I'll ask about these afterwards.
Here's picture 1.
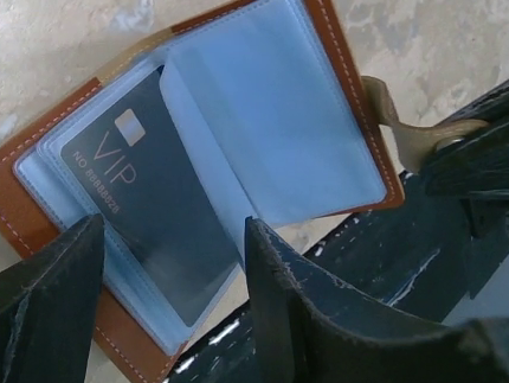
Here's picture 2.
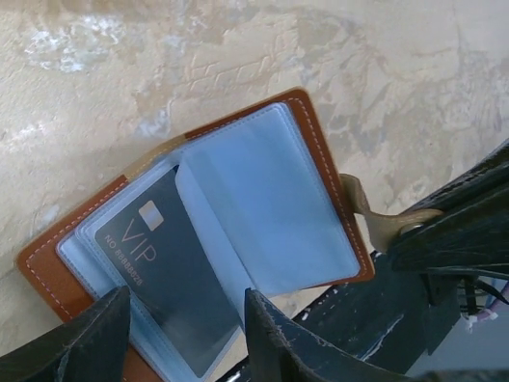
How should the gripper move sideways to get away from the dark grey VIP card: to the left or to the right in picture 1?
right
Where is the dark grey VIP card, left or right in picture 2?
left
